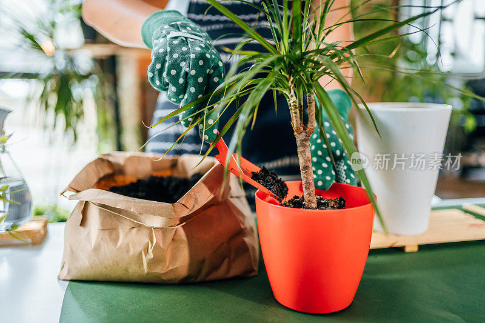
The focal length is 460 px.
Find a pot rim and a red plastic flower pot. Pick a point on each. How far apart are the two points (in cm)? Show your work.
Pot rim: at (317, 211), depth ≈ 57.9 cm
Red plastic flower pot: at (315, 248), depth ≈ 59.5 cm
Difference across the image ≈ 5.0 cm
Depth difference = 59.5 - 57.9 = 1.6 cm
Total distance = √(difference across the image² + depth difference²) = √(5.0² + 1.6²) = 5.2 cm
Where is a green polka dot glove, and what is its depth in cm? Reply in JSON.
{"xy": [183, 66], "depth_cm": 61.6}
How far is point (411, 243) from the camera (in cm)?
80.6
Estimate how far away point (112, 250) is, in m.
0.69
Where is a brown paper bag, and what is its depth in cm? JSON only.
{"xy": [158, 226], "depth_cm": 67.1}
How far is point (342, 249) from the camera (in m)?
0.60
